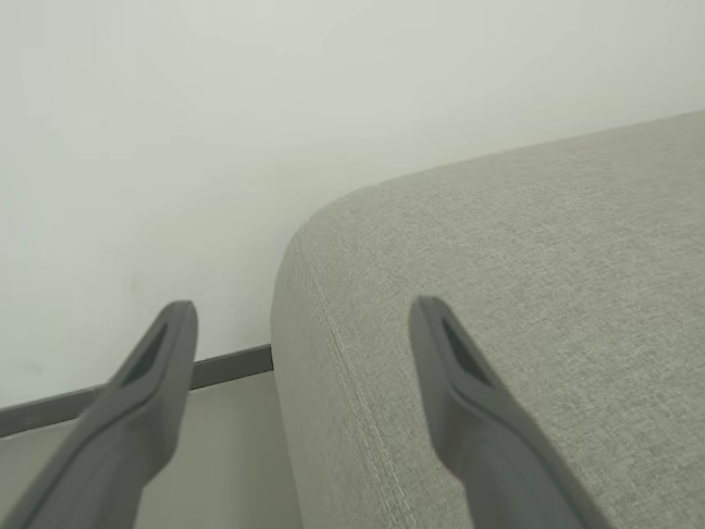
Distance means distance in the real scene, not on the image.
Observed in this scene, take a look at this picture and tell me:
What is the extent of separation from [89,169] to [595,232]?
0.528 meters

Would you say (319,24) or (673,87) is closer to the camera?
(319,24)

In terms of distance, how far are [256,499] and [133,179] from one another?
40.9 centimetres

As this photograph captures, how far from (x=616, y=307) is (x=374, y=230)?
0.164m

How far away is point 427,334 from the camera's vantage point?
0.330 feet

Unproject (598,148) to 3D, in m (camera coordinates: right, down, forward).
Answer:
(0.176, -0.081, 0.428)

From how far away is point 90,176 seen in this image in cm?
60.7

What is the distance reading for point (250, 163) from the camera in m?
0.657

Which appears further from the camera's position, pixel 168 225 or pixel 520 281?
pixel 168 225

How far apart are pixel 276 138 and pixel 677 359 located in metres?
0.516

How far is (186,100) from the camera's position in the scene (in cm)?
60.4

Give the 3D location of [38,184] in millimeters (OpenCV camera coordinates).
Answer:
(-358, -95, 592)

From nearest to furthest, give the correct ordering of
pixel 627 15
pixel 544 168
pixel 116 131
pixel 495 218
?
pixel 495 218 → pixel 544 168 → pixel 116 131 → pixel 627 15

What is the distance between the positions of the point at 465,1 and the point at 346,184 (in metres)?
0.229

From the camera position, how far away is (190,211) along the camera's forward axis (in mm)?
661

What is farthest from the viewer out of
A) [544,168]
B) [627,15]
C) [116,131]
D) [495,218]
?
[627,15]

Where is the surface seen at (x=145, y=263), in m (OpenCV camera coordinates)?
(-0.264, -0.003, 0.672)

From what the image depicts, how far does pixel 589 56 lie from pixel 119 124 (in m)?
0.550

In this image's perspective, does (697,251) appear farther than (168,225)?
No

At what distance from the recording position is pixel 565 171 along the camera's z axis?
395mm

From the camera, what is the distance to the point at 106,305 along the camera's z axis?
0.682 metres

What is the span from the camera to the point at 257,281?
0.731 meters

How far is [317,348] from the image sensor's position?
319mm
